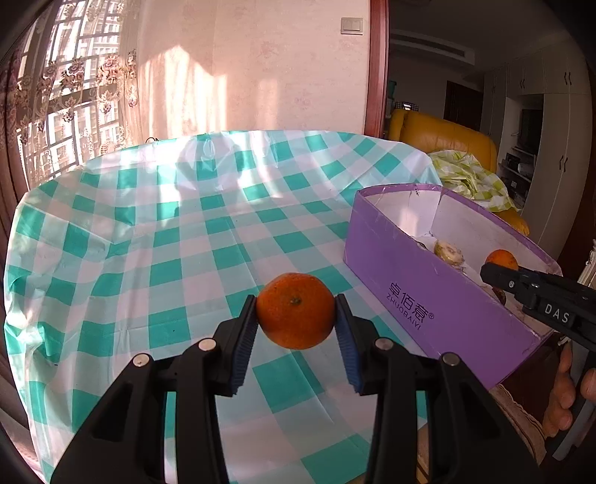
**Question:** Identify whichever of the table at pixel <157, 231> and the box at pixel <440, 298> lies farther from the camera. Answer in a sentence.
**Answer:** Depth comparison of the table at pixel <157, 231> and the box at pixel <440, 298>: the farther is the table.

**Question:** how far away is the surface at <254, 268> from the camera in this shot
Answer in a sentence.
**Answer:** From where the picture was taken, the surface at <254, 268> is about 34.2 cm away.

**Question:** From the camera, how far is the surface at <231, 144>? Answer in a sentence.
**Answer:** The distance between the camera and the surface at <231, 144> comes out to 56.5 cm.

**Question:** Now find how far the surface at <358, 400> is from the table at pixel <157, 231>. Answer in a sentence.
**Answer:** A straight line from the table at pixel <157, 231> to the surface at <358, 400> would be 46.4 cm long.

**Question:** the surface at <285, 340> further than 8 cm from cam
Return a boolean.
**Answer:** True

